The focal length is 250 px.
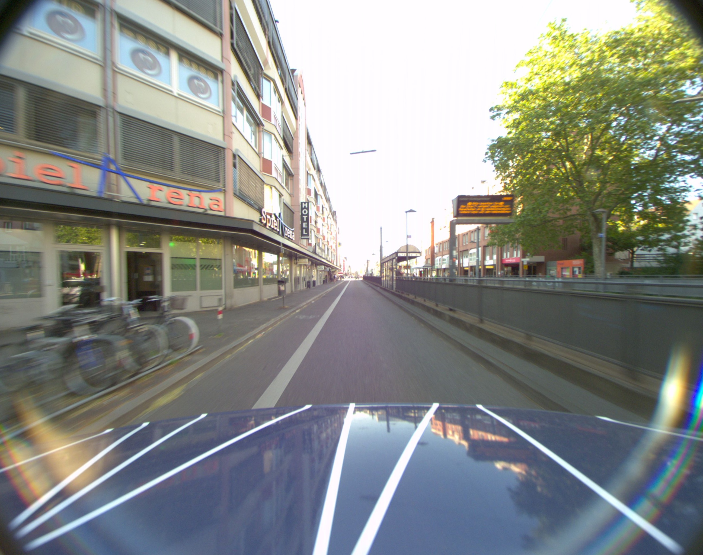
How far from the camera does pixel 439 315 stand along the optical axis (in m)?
7.30

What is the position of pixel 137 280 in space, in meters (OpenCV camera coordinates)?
(-8.39, 0.02, 9.61)

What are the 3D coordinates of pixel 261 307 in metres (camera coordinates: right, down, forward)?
(-4.30, 1.30, 11.66)

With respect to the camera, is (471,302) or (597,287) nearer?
(471,302)

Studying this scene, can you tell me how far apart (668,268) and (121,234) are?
34.4 m

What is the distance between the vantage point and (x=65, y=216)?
6.37 metres

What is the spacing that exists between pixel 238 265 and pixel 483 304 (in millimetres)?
9822

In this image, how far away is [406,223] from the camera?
13.2m

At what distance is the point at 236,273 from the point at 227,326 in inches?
148

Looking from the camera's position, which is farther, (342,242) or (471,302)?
(342,242)

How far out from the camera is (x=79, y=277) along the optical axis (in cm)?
721

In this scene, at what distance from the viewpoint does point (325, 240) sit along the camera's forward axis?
134 ft

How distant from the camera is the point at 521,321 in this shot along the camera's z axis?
3920 mm

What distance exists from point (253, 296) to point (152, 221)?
5762 millimetres

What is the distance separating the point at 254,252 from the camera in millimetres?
13182

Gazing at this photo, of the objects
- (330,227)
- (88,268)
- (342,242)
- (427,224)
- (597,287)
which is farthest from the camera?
(427,224)

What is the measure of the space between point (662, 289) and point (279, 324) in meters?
16.2

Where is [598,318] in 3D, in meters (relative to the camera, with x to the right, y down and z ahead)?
(2.69, 0.41, 2.69)

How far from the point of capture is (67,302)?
7816 millimetres

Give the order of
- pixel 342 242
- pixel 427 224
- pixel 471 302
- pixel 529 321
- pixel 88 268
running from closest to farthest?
pixel 529 321 → pixel 471 302 → pixel 88 268 → pixel 342 242 → pixel 427 224

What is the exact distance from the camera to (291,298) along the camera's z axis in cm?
1598

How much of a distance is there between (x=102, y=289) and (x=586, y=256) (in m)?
40.0

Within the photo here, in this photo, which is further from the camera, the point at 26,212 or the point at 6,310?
the point at 6,310
